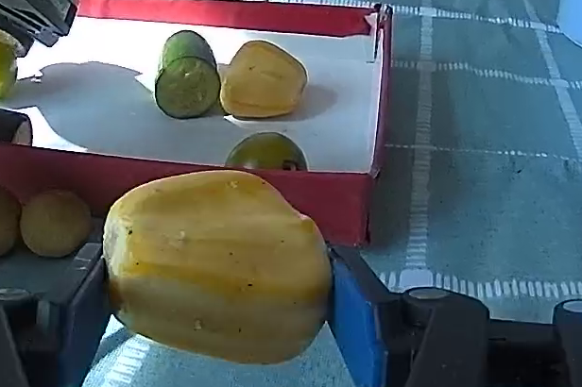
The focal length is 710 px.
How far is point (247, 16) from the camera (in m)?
0.444
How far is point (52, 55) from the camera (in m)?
0.441
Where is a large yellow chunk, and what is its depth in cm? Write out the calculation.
Location: (215, 265)
Opposite edges: (108, 267), (330, 267)
Size in the image = 330 - 108 = 222 px
Real size: about 4.0 cm
Distance from the camera = focal length * real size / size in the image = 710 * 4.0 / 222 = 12.8 cm
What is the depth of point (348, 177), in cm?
25.8
